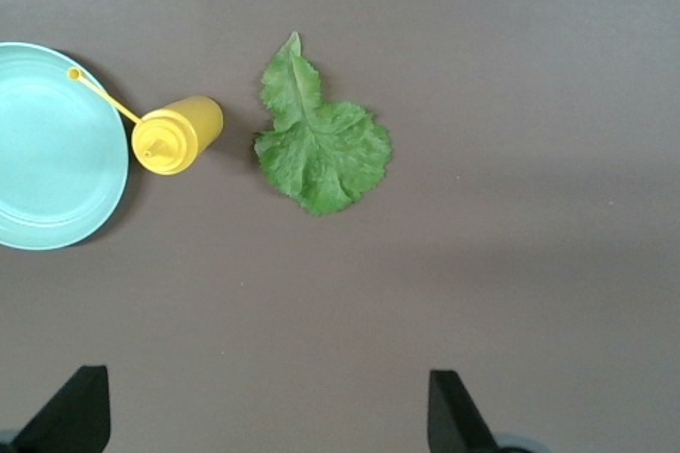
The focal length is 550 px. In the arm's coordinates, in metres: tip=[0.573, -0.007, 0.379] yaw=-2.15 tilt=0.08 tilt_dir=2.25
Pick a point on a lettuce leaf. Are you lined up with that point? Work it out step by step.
Lettuce leaf: pixel (320, 146)
Going straight down, the gripper lands at: (304, 170)
Offset right in the picture ≈ 0.016 m
Offset up in the picture ≈ 0.023 m
Picture right, in the arm's axes = (cos(yaw), sin(yaw)) = (cos(-2.15), sin(-2.15)) = (-0.547, -0.837)
Picture up, in the arm's axes = (-sin(yaw), cos(yaw)) = (0.837, -0.547)
Move = offset right · picture right + offset up · picture up = 0.016 · (-0.547, -0.837) + 0.023 · (0.837, -0.547) = (0.010, -0.026) m
Goal = tip + move = (0.573, -0.007) + (0.010, -0.026) = (0.583, -0.033) m
Distance to move = √(0.010² + (-0.026)²) = 0.028 m
Lined up (within 0.02 m)? 0.028 ≥ 0.02, so no
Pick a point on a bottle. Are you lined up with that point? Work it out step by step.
Bottle: pixel (175, 134)
Going straight down, the gripper lands at: (304, 170)
Offset right in the picture ≈ -0.086 m
Offset up in the picture ≈ 0.050 m
Picture right, in the arm's axes = (cos(yaw), sin(yaw)) = (cos(-2.15), sin(-2.15)) = (-0.547, -0.837)
Picture up, in the arm's axes = (-sin(yaw), cos(yaw)) = (0.837, -0.547)
Move = offset right · picture right + offset up · picture up = -0.086 · (-0.547, -0.837) + 0.050 · (0.837, -0.547) = (0.089, 0.045) m
Goal = tip + move = (0.573, -0.007) + (0.089, 0.045) = (0.662, 0.038) m
Distance to move = √(0.089² + 0.045²) = 0.100 m
Lined up (within 0.02 m)? 0.100 ≥ 0.02, so no
